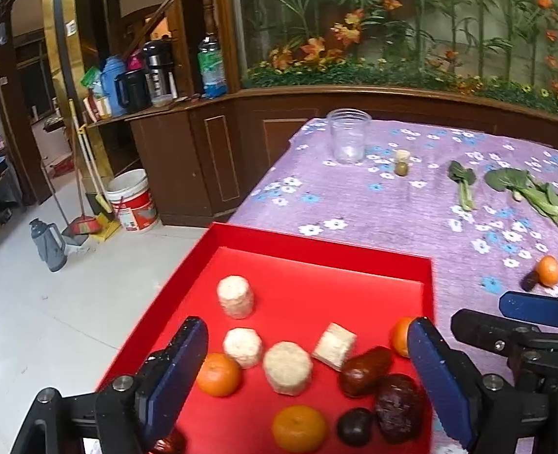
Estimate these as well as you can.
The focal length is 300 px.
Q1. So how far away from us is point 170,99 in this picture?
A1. Point 170,99 has a depth from the camera of 1.441 meters.

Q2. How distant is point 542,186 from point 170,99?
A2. Measured point to point, point 170,99 and point 542,186 are 1.617 meters apart.

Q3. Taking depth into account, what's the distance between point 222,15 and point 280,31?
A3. Between point 222,15 and point 280,31, the distance is 0.299 meters.

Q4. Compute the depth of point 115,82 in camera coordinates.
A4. The distance between the camera and point 115,82 comes out to 1.287 meters.

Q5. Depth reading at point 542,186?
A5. Point 542,186 has a depth from the camera of 0.363 meters.

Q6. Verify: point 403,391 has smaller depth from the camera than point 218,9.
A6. Yes.

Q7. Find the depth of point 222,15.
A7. From the look of it, point 222,15 is 1.165 meters from the camera.

